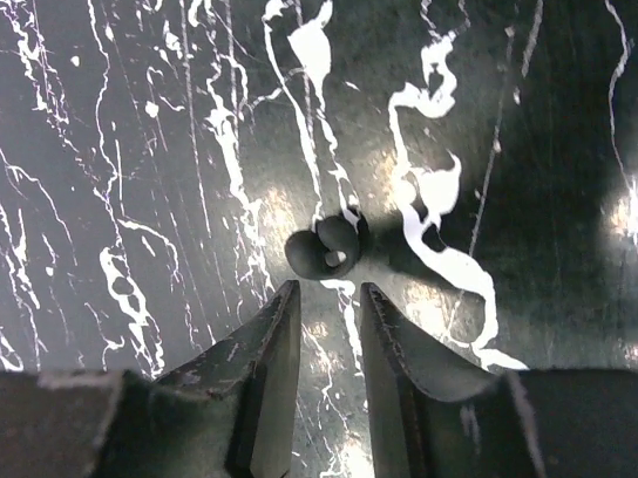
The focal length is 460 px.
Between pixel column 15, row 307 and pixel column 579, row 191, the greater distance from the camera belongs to pixel column 15, row 307.
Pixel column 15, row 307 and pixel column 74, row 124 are 15.2 cm apart.
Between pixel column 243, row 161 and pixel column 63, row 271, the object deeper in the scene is pixel column 63, row 271.
